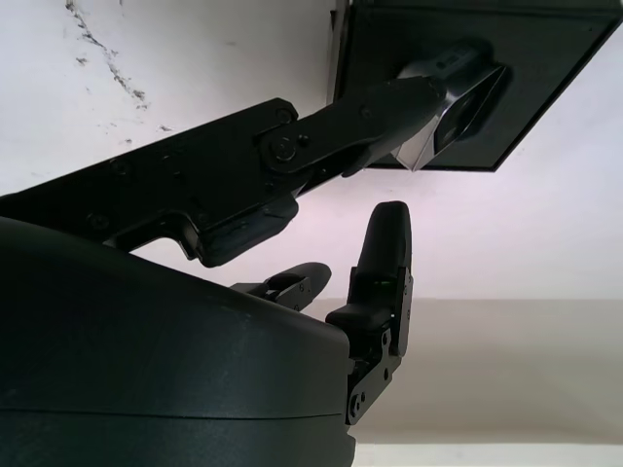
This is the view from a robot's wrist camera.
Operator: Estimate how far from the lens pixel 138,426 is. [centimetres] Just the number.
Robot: 5
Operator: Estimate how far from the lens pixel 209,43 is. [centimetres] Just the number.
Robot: 17
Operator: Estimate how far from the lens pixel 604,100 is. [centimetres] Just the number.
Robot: 21
